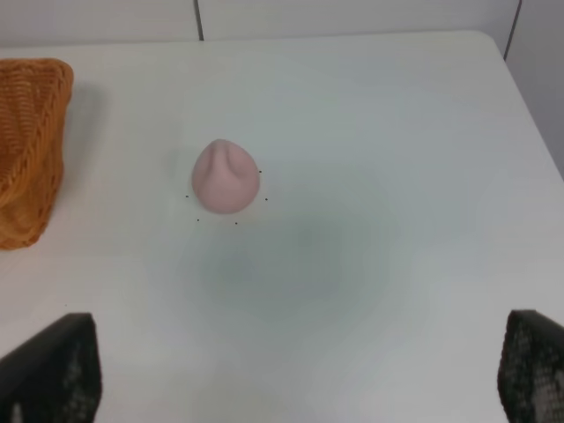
Report the point-to-point distance between the point at column 325, row 66 and the point at column 492, row 100. (in inches) Reply in plain English.
approx 7.5 in
From the camera, how far is the point at column 326, row 329 in inches? Reply in plain English.
16.3 in.
Give me the depth of the point at column 325, row 66. (in inches) Reply in plain English.
That's 25.1 in.
Let me know the depth of the point at column 322, row 64. (in inches) Reply in plain English.
The camera is 25.2 in from the point at column 322, row 64.
How far from the camera would you say the point at column 492, row 100 is in inches? Reply in plain English.
It's about 23.6 in away.
